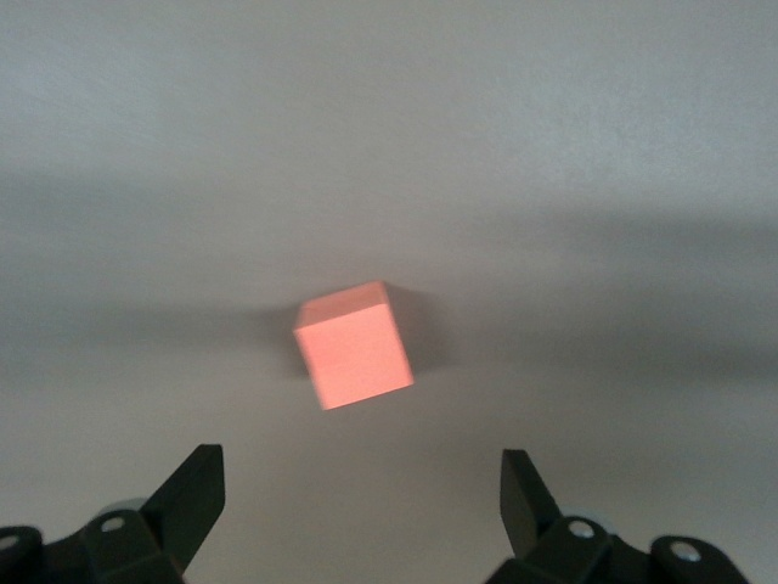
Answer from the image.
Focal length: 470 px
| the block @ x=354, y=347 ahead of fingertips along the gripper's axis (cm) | 13.6 |
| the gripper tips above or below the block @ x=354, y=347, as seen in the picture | below |
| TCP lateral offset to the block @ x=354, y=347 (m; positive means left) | 0.014 |
